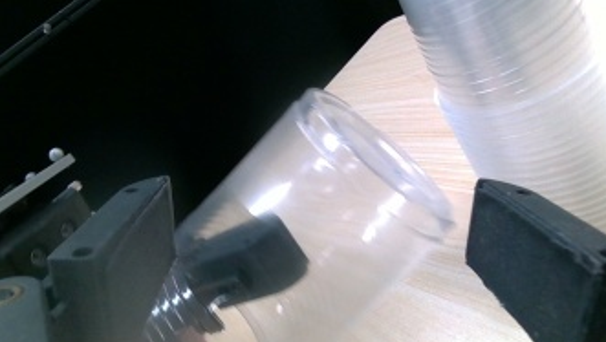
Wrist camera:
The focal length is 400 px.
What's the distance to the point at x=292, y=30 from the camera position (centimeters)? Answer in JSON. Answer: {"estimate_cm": 128.1}
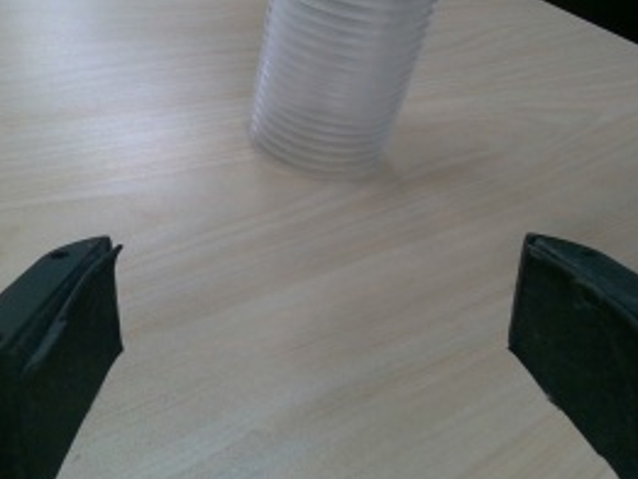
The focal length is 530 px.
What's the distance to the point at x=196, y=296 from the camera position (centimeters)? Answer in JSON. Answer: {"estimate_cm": 18.3}
